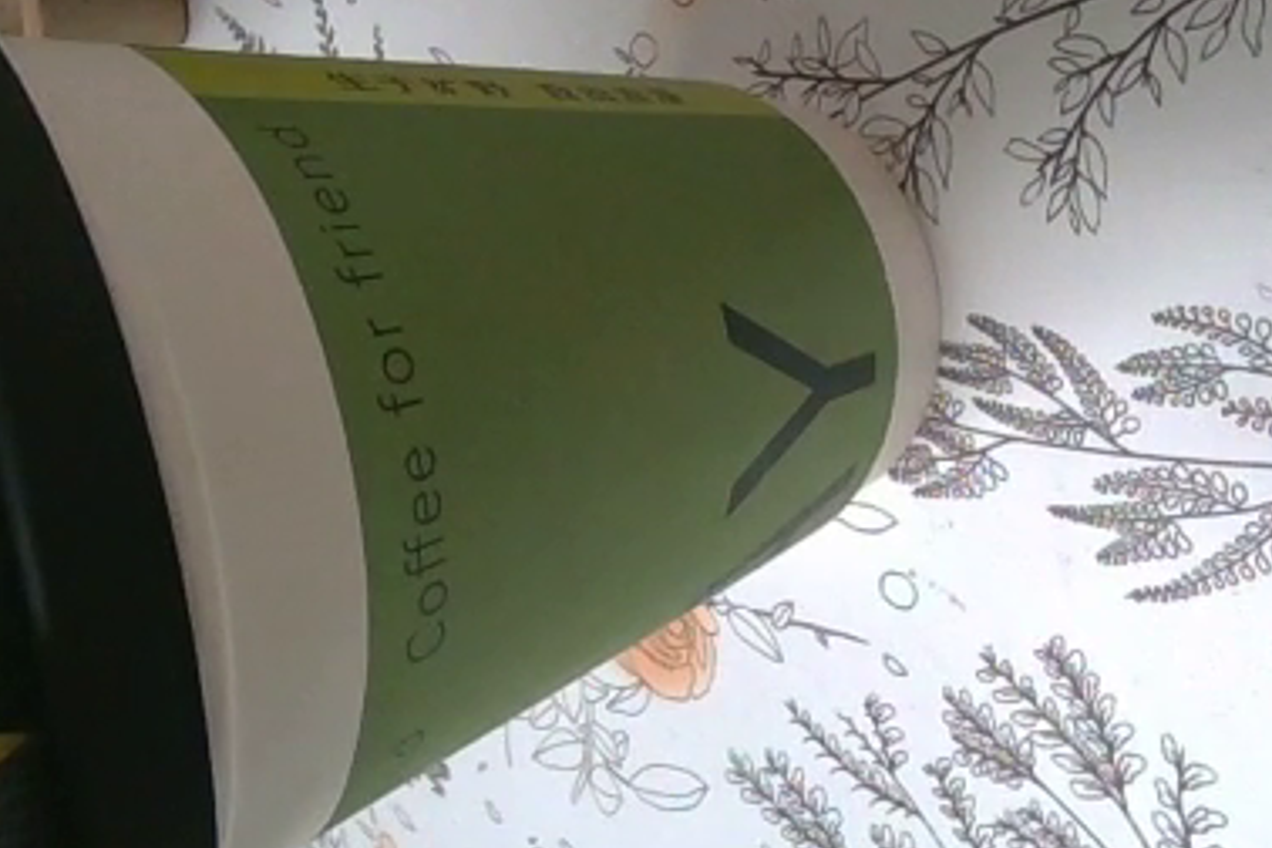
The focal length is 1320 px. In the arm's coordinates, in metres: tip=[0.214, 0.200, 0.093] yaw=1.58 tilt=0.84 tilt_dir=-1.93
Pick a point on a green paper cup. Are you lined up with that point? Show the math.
Green paper cup: pixel (530, 355)
Going straight down, the gripper lands at: (1237, 506)
Gap right in the image ≈ -0.031 m
Gap up in the image ≈ 0.025 m
Image right, in the arm's axes = (cos(yaw), sin(yaw)) = (cos(1.58), sin(1.58)) = (-0.009, 1.000)
Image up, in the arm's axes = (-sin(yaw), cos(yaw)) = (-1.000, -0.009)
Move = gap right · image right + gap up · image up = -0.031 · (-0.009, 1.000) + 0.025 · (-1.000, -0.009) = (-0.025, -0.031) m
Target = tip + move = (0.214, 0.200) + (-0.025, -0.031) = (0.189, 0.169) m
Length of the move = √((-0.025)² + (-0.031)²) = 0.040 m
Lined up (within 0.02 m)? 0.040 ≥ 0.02, so no
